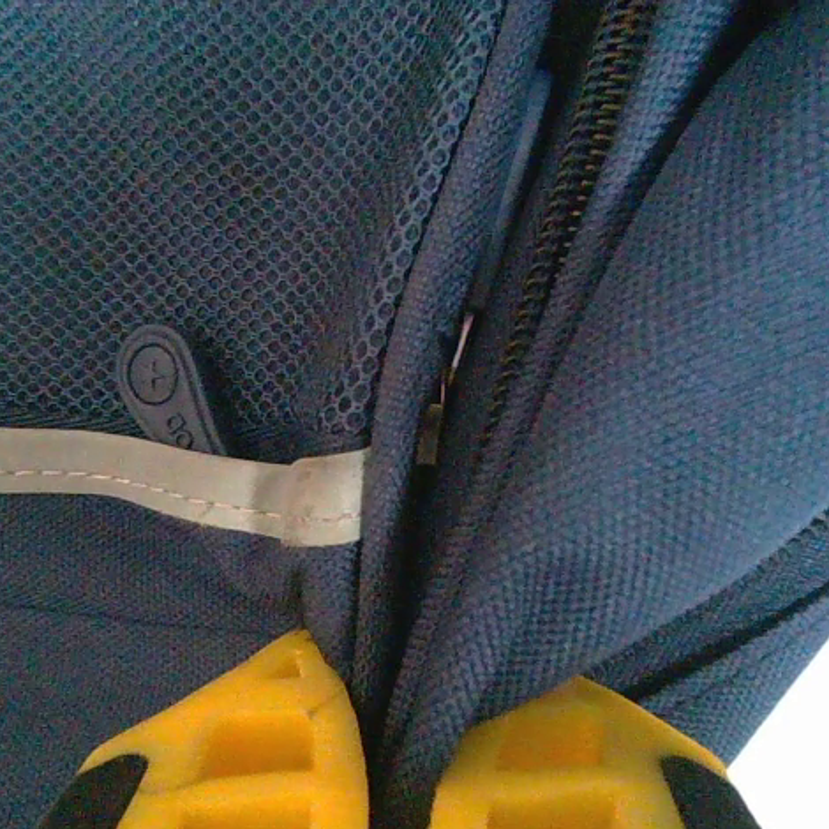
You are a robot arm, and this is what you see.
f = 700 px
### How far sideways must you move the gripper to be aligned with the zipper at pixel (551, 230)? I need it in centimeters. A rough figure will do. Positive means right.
2

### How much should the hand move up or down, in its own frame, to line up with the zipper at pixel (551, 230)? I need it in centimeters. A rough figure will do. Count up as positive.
6

